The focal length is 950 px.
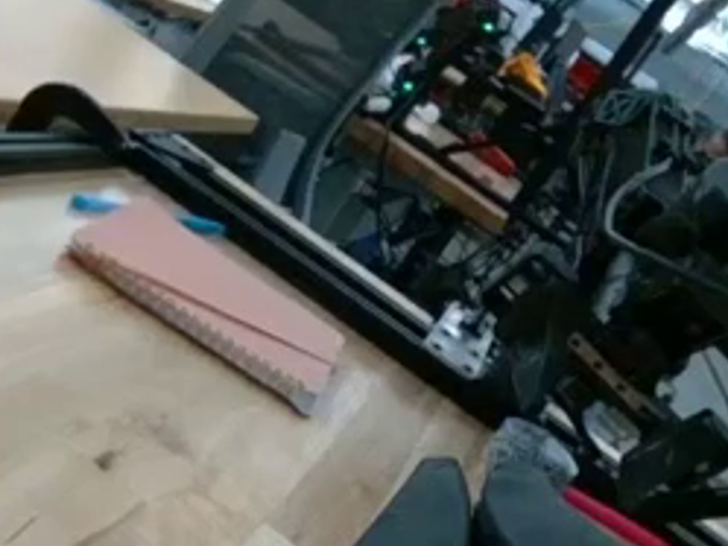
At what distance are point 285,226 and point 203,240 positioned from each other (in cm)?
15.4

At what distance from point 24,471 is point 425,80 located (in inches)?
82.15

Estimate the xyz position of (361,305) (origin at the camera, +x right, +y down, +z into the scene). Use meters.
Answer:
(-0.002, 0.027, 0.763)

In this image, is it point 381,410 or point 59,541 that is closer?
point 59,541

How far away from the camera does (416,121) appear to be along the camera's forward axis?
2.504 meters

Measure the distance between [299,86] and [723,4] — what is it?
12.442 ft

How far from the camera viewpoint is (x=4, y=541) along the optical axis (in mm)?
336

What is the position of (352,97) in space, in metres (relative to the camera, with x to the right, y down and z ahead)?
(-0.021, -0.333, 1.846)

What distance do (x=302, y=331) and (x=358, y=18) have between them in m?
1.173

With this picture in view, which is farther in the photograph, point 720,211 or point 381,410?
point 381,410

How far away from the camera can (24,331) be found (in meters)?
0.474

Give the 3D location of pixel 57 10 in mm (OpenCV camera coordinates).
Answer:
(-408, -348, 1296)

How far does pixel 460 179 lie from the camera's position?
2.352 metres

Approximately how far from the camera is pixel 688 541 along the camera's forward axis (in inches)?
28.48

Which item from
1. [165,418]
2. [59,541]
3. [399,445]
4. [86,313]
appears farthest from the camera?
[399,445]

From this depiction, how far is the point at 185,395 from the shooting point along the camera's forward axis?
1.667ft

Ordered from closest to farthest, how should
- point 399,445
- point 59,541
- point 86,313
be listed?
point 59,541, point 86,313, point 399,445

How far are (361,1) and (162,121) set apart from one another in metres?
0.679

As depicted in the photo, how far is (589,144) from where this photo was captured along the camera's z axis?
85.7 cm

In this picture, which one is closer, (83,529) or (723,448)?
(83,529)

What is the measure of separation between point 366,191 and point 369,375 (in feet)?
5.428

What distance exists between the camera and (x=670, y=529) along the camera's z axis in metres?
0.729

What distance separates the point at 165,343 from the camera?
54.7 cm
